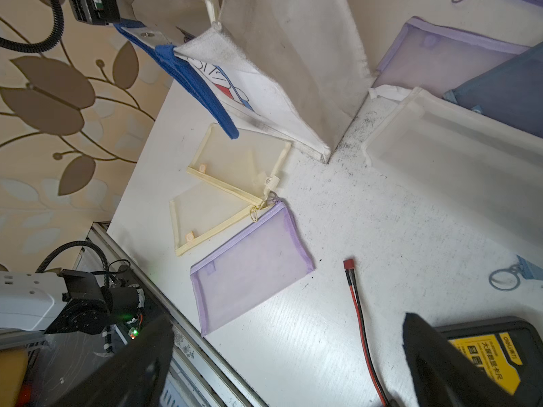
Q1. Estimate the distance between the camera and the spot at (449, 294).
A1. 25 cm

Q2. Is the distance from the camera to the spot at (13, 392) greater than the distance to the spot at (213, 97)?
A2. yep

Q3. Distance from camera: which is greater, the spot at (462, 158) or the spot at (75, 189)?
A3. the spot at (75, 189)

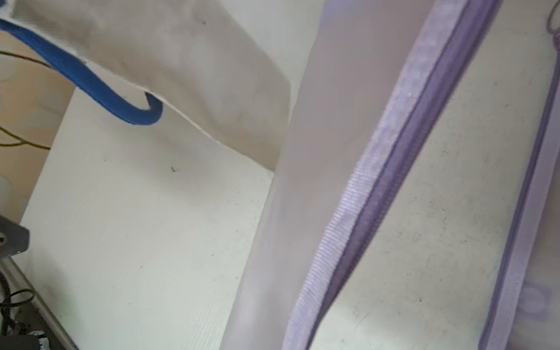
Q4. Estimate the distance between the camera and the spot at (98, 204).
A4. 51 cm

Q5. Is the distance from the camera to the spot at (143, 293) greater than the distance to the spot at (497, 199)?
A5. yep

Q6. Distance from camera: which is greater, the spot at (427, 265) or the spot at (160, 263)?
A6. the spot at (160, 263)

